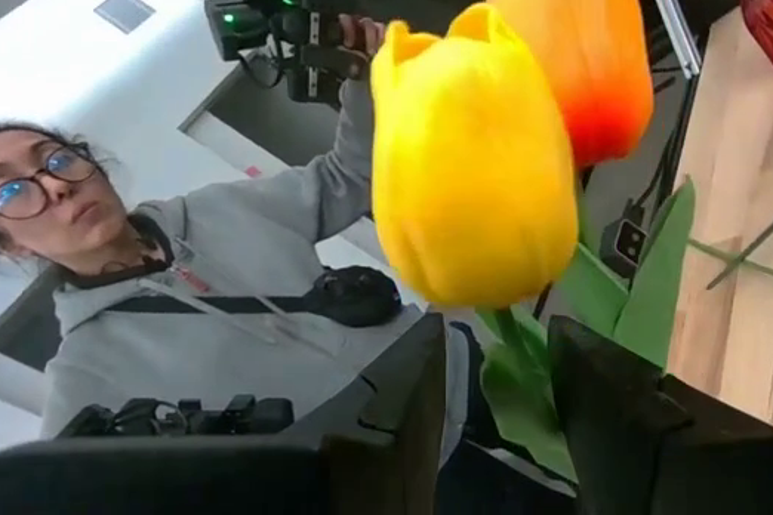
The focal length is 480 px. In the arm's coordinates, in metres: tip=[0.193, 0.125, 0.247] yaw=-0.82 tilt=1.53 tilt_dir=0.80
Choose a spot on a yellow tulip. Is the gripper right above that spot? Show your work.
Yellow tulip: at (471, 159)
Going straight down, the gripper lands: below the picture
Error right in the picture ≈ 0.028 m
Error up in the picture ≈ -0.012 m (as if seen from straight overhead; perspective puts the point's pixel above the landing spot)
Picture right, in the arm's axes = (cos(yaw), sin(yaw)) = (cos(-0.82), sin(-0.82)) = (0.682, -0.731)
Picture up, in the arm's axes = (-sin(yaw), cos(yaw)) = (0.731, 0.682)
Move = error right × picture right + error up × picture up = 0.028 × (0.682, -0.731) + (-0.012) × (0.731, 0.682) = (0.010, -0.029) m
New position = tip + move = (0.193, 0.125) + (0.010, -0.029) = (0.203, 0.096) m
Distance to move = √(0.010² + (-0.029)²) = 0.031 m
Lined up (within 0.02 m)? 0.031 ≥ 0.02, so no
